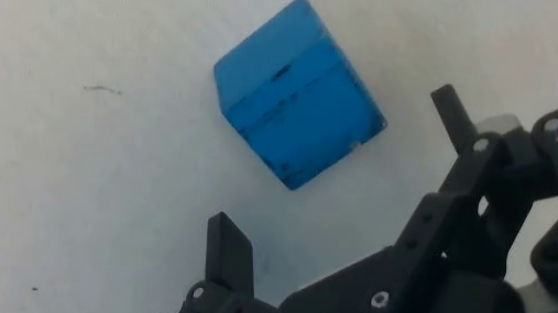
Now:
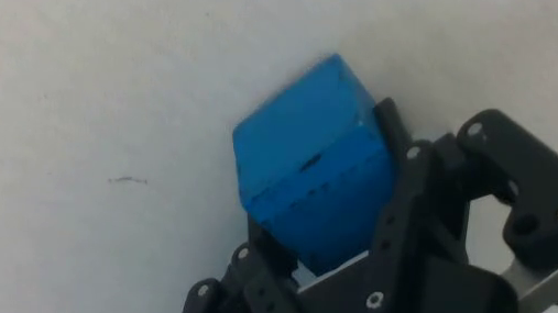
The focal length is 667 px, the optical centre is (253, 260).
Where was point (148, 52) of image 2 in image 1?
out of view
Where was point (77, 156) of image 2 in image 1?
[58, 59]
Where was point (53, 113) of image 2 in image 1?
[40, 12]
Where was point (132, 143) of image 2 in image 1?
[111, 52]
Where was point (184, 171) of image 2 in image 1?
[157, 88]
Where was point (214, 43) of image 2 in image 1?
out of view
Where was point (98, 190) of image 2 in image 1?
[74, 96]
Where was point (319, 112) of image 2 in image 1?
[287, 33]
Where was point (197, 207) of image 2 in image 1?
[166, 126]
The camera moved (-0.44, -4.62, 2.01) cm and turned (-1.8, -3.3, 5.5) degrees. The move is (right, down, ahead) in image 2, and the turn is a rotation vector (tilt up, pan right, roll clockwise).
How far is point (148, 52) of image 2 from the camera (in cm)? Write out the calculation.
Same point in image 1: out of view, so can't triangulate
Estimated depth ≈ 25.0 cm
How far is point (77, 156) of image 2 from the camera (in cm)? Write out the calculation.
Same point in image 1: (58, 59)
Lens distortion: small
With the camera's turn undone = (58, 59) rotated by (1.8, 3.3, -5.5) degrees = (78, 57)
Disparity in y = 57 - 156 = -99 px
Pixels from centre = 57 - 260 = -203 px
Depth = (focal length * move down - pixels from centre * move ahead) / disparity = (667 * (-4.62) - (-203) * 2.01) / (-99) = (-3081.54 - (-408.03)) / (-99) = -2673.51 / (-99) = 27.0 cm
